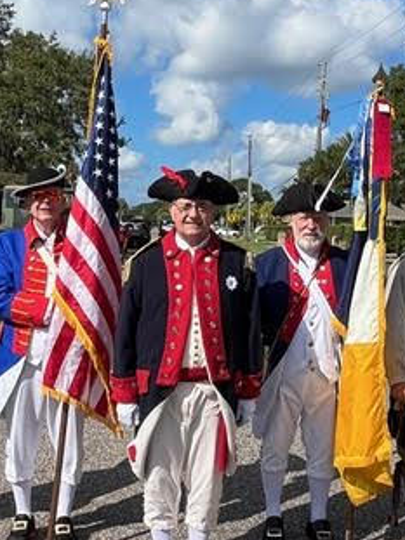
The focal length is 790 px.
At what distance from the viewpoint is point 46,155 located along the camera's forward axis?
124ft

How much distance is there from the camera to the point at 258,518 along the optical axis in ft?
16.0

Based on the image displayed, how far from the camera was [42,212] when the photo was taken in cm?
451

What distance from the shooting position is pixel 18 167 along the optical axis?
3904 cm

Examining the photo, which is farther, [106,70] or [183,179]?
[106,70]

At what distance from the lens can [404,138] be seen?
4277 centimetres

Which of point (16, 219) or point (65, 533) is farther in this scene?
point (16, 219)

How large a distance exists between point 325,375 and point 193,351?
953mm

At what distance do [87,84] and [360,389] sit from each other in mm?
36803

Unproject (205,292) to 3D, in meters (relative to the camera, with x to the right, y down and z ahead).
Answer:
(0.02, 0.11, 3.84)

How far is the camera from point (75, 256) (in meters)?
4.26

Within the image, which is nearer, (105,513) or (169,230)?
(169,230)

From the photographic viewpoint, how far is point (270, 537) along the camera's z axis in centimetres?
440

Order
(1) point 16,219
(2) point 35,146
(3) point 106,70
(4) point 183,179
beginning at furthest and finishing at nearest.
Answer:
1. (2) point 35,146
2. (1) point 16,219
3. (3) point 106,70
4. (4) point 183,179

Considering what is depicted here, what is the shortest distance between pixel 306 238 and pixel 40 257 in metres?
1.50

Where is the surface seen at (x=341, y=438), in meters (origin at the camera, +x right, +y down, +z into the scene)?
(0.75, 0.92, 4.28)

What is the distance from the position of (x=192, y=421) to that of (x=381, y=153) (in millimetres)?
1881

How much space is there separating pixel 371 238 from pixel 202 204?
1.14 meters

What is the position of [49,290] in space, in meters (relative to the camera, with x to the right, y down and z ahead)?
(-0.85, 0.12, 4.36)

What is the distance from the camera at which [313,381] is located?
14.4ft

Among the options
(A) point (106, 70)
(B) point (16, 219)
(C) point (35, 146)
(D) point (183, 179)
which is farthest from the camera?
(C) point (35, 146)

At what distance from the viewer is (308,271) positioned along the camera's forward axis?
14.7ft

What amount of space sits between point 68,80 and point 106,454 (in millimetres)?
34415
